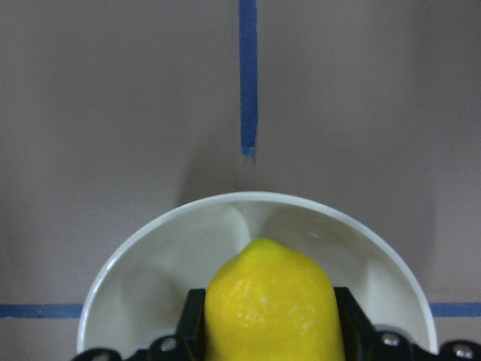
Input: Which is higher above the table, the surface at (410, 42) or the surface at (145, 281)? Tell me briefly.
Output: The surface at (145, 281) is higher.
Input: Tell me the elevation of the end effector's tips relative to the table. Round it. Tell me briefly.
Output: I'd estimate 0.05 m.
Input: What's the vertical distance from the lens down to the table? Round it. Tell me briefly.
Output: It's 0.20 m up.
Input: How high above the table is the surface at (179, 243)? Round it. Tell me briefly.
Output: It's 0.02 m up.
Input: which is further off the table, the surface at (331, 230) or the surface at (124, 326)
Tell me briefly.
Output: The surface at (124, 326) is higher.
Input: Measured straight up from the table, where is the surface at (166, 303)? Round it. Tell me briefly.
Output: It's 0.02 m up.
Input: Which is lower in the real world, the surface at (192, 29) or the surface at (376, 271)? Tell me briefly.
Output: The surface at (192, 29) is lower.
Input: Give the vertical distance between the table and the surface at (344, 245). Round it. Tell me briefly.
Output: Its height is 0.02 m.
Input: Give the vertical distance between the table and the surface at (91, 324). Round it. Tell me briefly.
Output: It's 0.07 m up.
